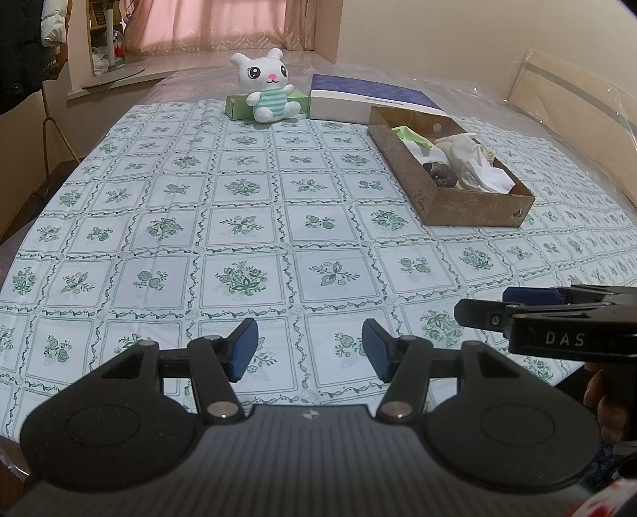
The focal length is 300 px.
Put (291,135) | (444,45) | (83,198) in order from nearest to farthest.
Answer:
(83,198) < (291,135) < (444,45)

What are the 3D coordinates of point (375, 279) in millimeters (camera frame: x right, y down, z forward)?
(71, 30, 324)

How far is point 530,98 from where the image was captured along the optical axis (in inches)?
51.06

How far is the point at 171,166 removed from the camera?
0.45 m

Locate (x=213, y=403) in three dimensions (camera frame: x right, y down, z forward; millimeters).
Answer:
(-23, 35, 60)

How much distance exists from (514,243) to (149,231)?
53.3cm

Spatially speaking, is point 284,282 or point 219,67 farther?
point 219,67

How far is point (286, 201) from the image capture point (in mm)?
409

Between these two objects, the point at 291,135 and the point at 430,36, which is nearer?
the point at 291,135

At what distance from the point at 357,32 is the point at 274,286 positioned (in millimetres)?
1456

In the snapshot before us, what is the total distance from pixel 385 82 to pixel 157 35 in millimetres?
1690

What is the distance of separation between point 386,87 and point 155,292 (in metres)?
0.82

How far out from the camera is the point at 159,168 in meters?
0.44

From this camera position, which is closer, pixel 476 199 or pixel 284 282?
pixel 284 282

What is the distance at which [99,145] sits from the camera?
489 millimetres

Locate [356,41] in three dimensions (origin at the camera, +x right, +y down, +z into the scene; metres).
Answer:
(0.226, -1.064, 1.210)

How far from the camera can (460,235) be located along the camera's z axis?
39.9 cm

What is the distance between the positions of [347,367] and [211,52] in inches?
82.35

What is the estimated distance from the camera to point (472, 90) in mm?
1248

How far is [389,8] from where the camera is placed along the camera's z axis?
1.08 metres

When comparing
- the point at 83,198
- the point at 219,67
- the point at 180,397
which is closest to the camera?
the point at 180,397

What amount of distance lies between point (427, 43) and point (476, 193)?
1.42 metres

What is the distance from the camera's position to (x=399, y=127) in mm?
596
